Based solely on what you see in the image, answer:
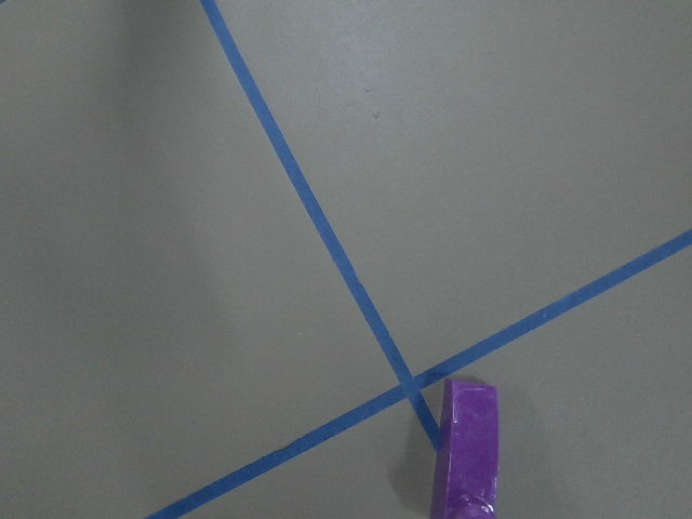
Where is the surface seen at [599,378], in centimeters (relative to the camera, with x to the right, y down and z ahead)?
(17.6, 8.1, 35.0)

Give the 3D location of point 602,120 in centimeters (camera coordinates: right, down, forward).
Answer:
(19.1, -10.6, 37.5)

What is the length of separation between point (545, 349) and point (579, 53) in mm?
225

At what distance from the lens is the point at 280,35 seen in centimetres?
38.3

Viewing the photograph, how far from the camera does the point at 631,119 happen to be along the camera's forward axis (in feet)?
1.229

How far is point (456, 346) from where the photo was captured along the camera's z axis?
1.157ft

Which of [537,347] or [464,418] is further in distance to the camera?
[537,347]

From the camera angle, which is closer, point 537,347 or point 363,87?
point 537,347

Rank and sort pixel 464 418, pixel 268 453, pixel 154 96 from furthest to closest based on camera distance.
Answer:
pixel 154 96 > pixel 268 453 > pixel 464 418

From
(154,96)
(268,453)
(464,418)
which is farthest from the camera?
(154,96)

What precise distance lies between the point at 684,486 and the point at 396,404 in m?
0.204

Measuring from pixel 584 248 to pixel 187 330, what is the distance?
0.289m

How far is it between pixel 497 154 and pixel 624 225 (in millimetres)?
105

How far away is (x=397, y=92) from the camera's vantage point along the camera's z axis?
37.7 centimetres

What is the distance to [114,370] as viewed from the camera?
350 mm

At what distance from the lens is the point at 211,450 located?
0.343 meters

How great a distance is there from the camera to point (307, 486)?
1.115ft

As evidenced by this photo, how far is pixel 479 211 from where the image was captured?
365 mm

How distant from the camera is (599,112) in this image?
0.375 metres

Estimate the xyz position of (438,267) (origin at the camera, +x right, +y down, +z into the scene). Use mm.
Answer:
(66, 4, 360)

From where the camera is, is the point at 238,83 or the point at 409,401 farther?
the point at 238,83

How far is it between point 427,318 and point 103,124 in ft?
0.910

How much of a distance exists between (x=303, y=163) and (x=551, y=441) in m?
0.262
